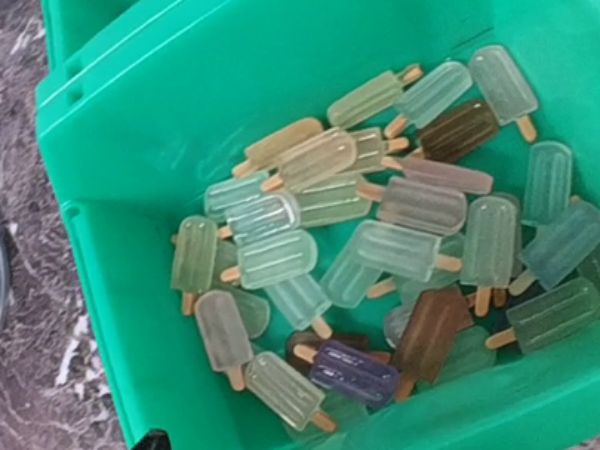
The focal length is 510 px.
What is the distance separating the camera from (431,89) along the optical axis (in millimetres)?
155

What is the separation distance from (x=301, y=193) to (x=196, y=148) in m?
0.04

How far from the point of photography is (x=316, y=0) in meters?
0.12

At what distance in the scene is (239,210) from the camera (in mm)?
172

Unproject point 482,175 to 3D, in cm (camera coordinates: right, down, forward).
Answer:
(5.5, -1.5, 14.6)

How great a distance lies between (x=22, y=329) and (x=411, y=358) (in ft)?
0.64

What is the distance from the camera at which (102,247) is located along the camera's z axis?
0.496 feet

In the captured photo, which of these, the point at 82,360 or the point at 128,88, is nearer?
the point at 128,88

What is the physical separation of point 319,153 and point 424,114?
0.04m

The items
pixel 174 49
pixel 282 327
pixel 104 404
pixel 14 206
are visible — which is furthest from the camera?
pixel 14 206

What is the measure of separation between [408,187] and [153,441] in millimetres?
104

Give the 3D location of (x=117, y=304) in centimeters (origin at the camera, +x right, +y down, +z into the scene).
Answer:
(-5.4, 2.4, 14.4)

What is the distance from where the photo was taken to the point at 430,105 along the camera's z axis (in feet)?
0.51

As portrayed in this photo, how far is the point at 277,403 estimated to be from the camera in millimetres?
155

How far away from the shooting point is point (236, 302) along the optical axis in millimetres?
168

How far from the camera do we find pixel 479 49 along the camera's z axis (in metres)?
0.15

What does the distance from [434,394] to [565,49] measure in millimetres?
98

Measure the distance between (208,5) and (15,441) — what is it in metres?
0.24

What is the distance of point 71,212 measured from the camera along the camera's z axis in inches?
5.99

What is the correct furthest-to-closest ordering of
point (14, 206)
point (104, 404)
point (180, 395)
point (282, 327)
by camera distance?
point (14, 206) → point (104, 404) → point (282, 327) → point (180, 395)

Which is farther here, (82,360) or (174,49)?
(82,360)

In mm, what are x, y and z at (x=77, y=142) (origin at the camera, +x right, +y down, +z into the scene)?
(-66, -24, 139)

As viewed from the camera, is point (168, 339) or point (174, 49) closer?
point (174, 49)
